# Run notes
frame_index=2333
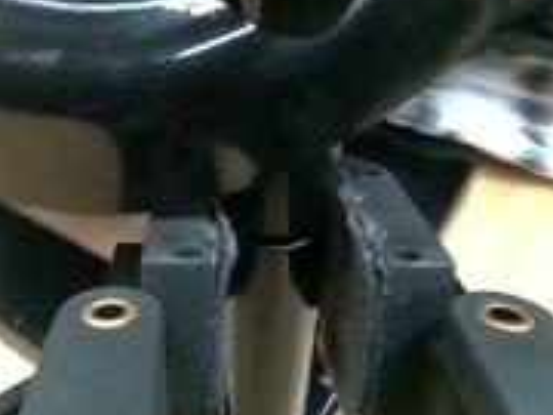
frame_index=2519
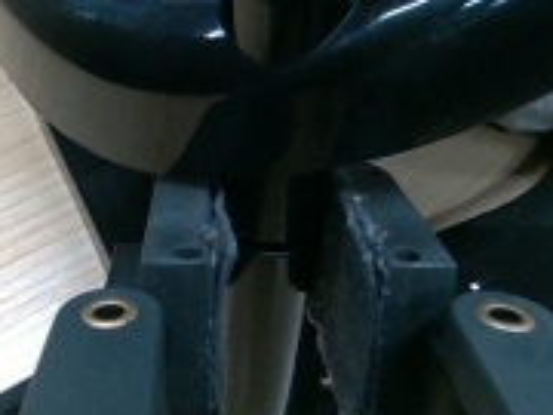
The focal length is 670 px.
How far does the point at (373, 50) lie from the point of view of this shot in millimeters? Its depth is about 78 mm.
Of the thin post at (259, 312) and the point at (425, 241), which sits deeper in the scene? The thin post at (259, 312), I'd say.
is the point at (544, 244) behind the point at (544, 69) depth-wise yes
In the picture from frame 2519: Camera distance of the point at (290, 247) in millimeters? About 97 mm from the camera.
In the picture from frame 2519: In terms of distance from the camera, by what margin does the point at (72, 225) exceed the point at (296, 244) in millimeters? Roughly 97 mm.
